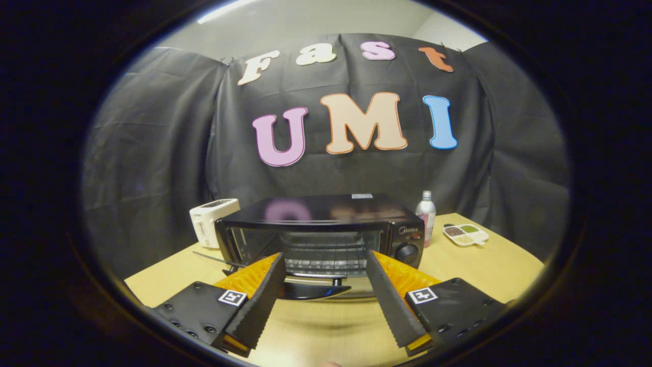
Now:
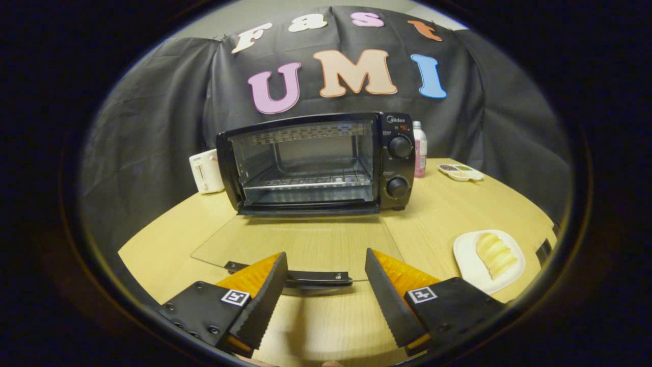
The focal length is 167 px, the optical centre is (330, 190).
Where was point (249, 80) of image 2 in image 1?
[254, 123]
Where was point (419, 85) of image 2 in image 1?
[430, 136]
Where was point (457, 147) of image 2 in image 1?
[464, 200]
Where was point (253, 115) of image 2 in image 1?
[257, 165]
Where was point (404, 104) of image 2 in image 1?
[413, 160]
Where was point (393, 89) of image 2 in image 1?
[403, 143]
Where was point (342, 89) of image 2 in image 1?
[350, 145]
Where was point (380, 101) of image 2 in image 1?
[389, 157]
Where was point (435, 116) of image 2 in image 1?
[445, 170]
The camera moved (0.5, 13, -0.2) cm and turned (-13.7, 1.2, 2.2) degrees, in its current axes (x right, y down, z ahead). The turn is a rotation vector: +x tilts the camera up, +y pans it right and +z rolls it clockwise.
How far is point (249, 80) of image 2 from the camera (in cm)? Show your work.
Match in image 1: (254, 123)
Lens distortion: too large to triangulate
Depth ≈ 61.9 cm
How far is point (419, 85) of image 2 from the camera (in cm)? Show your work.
Match in image 1: (430, 136)
Lens distortion: too large to triangulate
Depth ≈ 54.5 cm
